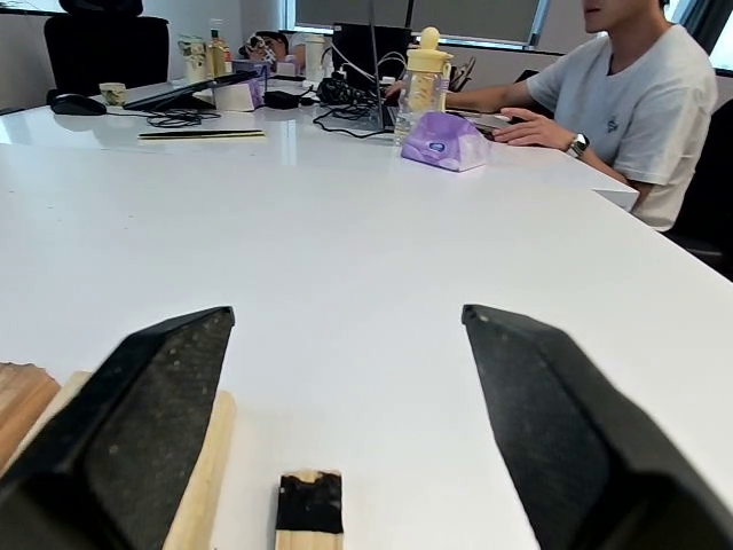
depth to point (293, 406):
179 millimeters
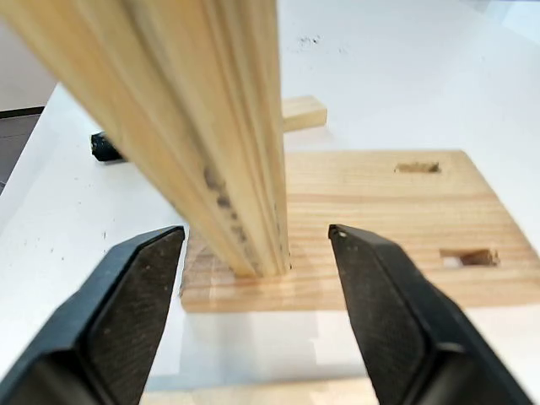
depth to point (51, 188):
226 millimeters
